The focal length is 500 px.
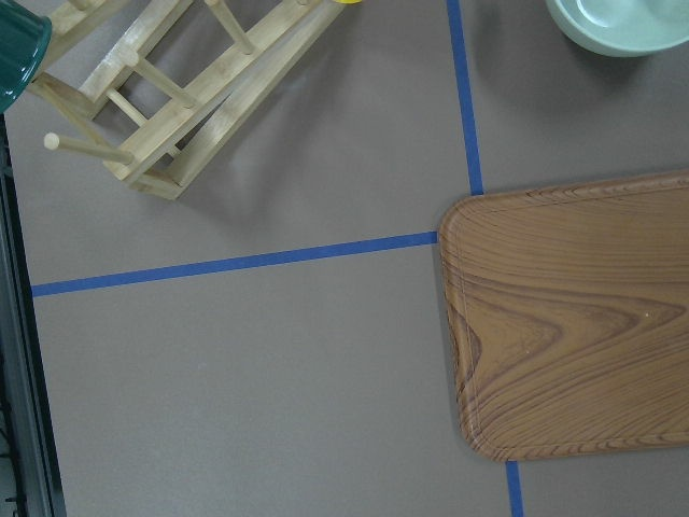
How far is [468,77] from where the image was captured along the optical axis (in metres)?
0.407

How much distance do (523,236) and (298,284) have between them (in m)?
0.186

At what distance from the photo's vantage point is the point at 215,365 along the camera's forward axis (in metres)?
0.429

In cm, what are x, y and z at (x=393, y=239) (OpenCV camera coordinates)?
(4.0, -1.8, 41.4)

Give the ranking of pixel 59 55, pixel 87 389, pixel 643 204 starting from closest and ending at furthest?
pixel 59 55
pixel 643 204
pixel 87 389

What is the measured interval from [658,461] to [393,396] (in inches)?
8.59

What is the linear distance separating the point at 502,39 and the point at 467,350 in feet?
0.827

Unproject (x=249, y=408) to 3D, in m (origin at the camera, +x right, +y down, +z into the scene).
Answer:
(-0.082, 0.126, 0.428)

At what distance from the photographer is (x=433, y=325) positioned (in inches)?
16.27

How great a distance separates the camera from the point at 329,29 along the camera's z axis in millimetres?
414

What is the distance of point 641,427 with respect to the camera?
15.35 inches

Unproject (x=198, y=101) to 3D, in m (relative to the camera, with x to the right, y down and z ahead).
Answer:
(-0.100, -0.109, 0.341)

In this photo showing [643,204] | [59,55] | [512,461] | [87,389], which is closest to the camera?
[59,55]

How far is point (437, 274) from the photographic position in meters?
0.412

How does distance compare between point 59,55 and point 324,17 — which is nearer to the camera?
point 59,55

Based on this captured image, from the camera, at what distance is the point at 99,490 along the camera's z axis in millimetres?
441

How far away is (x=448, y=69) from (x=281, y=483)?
14.68 inches

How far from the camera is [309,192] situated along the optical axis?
41.9 cm

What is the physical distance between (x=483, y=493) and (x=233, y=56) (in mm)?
392

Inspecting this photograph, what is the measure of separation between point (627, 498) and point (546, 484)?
6.5 cm

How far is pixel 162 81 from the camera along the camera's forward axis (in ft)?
0.953

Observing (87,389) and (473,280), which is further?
(87,389)

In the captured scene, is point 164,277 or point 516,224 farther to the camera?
point 164,277
